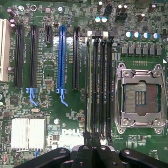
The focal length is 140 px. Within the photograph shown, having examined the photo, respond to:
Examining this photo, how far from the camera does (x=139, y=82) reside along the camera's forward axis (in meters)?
0.201

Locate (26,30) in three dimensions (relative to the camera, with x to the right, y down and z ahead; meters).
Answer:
(-0.086, -0.080, 0.206)

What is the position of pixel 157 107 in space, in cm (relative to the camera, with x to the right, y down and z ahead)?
(10.8, 3.4, 20.1)

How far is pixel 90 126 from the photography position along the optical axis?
0.197m

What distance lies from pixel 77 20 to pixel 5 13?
0.108m

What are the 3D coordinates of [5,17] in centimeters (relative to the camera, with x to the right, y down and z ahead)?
(-11.7, -10.0, 20.6)

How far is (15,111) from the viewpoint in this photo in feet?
0.648

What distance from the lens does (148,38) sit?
0.210 metres

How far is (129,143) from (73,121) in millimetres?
87

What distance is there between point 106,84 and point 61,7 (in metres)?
0.136

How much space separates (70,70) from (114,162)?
146mm

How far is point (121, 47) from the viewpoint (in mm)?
206

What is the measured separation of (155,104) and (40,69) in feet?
0.584

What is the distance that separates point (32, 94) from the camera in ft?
0.612

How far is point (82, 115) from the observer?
200 millimetres

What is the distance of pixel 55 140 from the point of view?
19.6cm

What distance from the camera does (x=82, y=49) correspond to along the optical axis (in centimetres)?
20.6

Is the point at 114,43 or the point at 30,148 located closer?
the point at 30,148

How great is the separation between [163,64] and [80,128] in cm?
15.7
